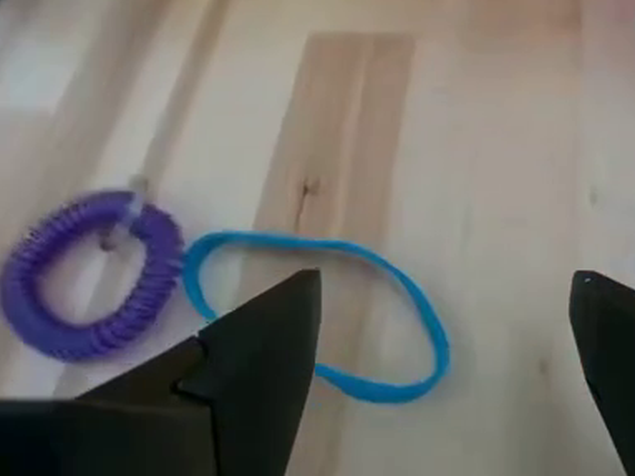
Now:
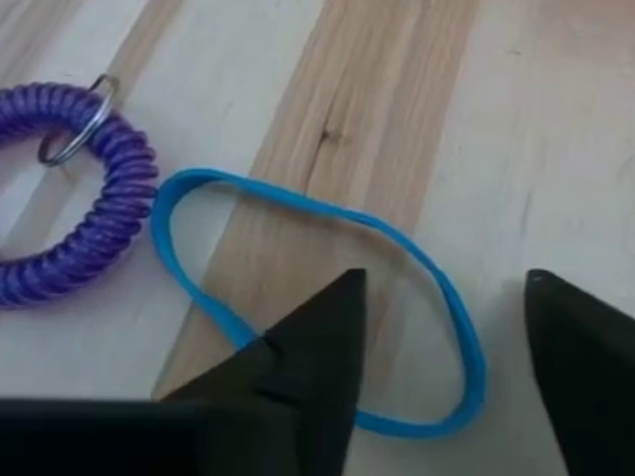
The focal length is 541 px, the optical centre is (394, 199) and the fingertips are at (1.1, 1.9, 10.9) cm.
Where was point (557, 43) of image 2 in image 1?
[479, 79]
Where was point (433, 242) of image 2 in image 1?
[398, 254]
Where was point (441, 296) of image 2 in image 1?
[409, 293]
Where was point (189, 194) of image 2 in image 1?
[212, 251]
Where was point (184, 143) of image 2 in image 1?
[203, 213]
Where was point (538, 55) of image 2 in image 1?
[464, 91]
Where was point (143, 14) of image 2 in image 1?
[159, 126]
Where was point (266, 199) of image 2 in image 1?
[266, 245]
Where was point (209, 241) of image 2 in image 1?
[230, 283]
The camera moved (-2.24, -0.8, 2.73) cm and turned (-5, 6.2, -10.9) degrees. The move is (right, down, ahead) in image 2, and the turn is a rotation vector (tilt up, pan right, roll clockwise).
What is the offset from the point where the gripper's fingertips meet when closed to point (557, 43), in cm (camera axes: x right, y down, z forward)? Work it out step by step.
Match in image 1: (479, 79)
Lens distortion: small
With the camera's turn undone = (479, 79) rotated by (5, -6.2, 10.9) degrees = (447, 44)
Shift in x = 447 − 557 = -110 px
Pixels from centre = 447 − 394 = 53 px
Depth = (focal length × move right − pixels from centre × move ahead) / shift = (541 × (-2.24) − 53 × 2.73) / (-110) = (-1211.84 − 144.69) / (-110) = -1356.53 / (-110) = 12.3 cm
Right of the camera = (x − centre x) × depth / focal length = (557 − 394) × 12.3 / 541 = 3.7 cm
Down from the camera = (y − centre y) × depth / focal length = (43 − 199) × 12.3 / 541 = -3.5 cm
Offset = (right, down, depth) − fingertips = (3.7, -3.5, 12.3) − (1.1, 1.9, 10.9) = (2.6, -5.4, 1.4) cm
Between the fingers? no
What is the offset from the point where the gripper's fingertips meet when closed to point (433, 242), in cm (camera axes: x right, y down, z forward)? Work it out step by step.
Match in image 1: (398, 254)
Lens distortion: small
With the camera's turn undone = (398, 254) rotated by (5, -6.2, 10.9) degrees = (334, 201)
Shift in x = 334 − 433 = -99 px
Pixels from centre = 334 − 394 = -60 px
Depth = (focal length × move right − pixels from centre × move ahead) / shift = (541 × (-2.24) − (-60) × 2.73) / (-99) = (-1211.84 − (-163.8)) / (-99) = -1048.04 / (-99) = 10.6 cm
Right of the camera = (x − centre x) × depth / focal length = (433 − 394) × 10.6 / 541 = 0.8 cm
Down from the camera = (y − centre y) × depth / focal length = (242 − 199) × 10.6 / 541 = 0.8 cm
Offset = (right, down, depth) − fingertips = (0.8, 0.8, 10.6) − (1.1, 1.9, 10.9) = (-0.3, -1.1, -0.3) cm
Between the fingers? maybe
